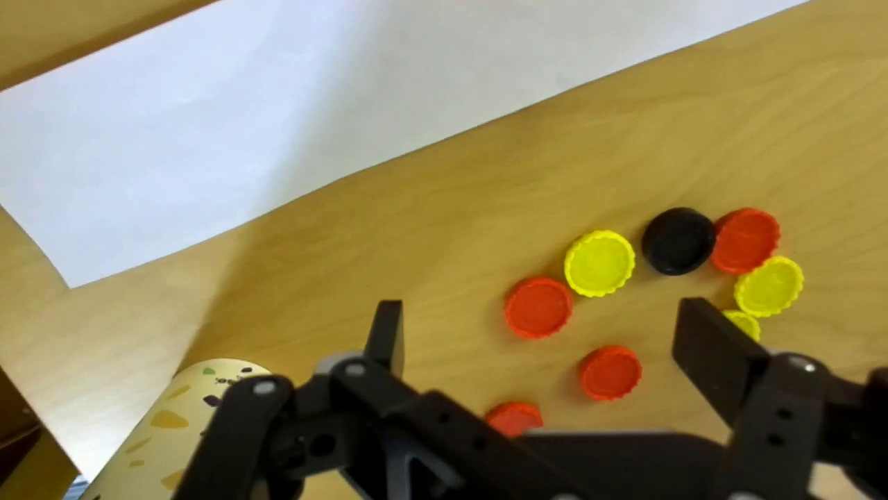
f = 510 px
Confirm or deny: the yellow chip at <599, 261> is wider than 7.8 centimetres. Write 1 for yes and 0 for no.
0
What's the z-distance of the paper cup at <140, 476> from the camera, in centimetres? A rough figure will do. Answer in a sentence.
Measured from the camera, the paper cup at <140, 476> is 17 centimetres away.
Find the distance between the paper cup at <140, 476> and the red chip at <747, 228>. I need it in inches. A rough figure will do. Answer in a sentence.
In the real scene, the paper cup at <140, 476> and the red chip at <747, 228> are separated by 10 inches, point to point.
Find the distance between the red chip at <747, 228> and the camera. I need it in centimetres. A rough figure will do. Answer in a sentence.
Along the camera's viewing axis, the red chip at <747, 228> is 23 centimetres out.
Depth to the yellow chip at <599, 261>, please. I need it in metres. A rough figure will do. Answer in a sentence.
The yellow chip at <599, 261> sits 0.23 metres from the camera.
